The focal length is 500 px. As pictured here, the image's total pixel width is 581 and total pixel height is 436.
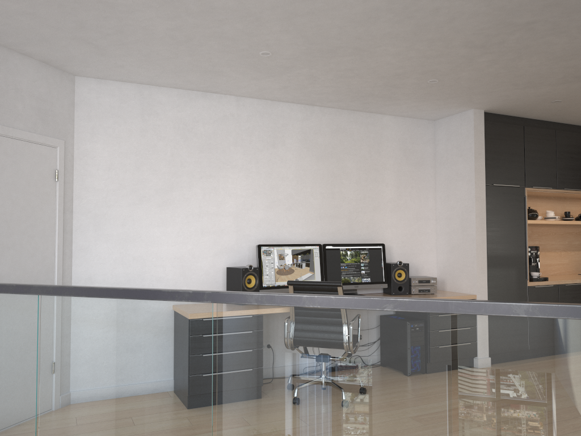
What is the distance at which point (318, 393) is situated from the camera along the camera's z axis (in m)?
2.06

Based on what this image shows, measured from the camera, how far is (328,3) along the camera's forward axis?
9.62 ft

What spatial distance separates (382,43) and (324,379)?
96.2 inches

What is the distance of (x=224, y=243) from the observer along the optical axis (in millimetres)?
4708

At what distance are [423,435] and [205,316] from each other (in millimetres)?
1023

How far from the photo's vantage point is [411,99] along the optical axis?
4.93 m

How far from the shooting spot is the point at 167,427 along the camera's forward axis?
2.30m

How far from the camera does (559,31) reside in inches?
131

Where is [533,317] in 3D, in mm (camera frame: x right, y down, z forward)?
(870, 357, 1805)

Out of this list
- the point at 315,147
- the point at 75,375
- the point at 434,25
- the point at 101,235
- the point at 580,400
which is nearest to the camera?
the point at 580,400

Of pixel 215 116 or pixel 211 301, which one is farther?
pixel 215 116

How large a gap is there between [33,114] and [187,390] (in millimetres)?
2641

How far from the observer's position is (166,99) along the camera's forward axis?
4.53 meters

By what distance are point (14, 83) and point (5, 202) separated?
0.87 metres

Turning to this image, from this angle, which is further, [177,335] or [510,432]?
[177,335]

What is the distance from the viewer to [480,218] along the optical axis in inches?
208

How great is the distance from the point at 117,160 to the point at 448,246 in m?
3.58

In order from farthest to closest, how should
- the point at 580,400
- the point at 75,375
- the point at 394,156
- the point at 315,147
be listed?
the point at 394,156, the point at 315,147, the point at 75,375, the point at 580,400

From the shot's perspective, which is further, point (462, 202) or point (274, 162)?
point (462, 202)

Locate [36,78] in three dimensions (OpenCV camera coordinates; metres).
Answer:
(-1.93, -1.07, 3.83)

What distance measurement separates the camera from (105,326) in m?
2.43

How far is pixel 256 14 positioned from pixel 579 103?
3746 millimetres

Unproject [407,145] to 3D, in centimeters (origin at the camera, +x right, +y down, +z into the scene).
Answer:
(132, -82, 567)
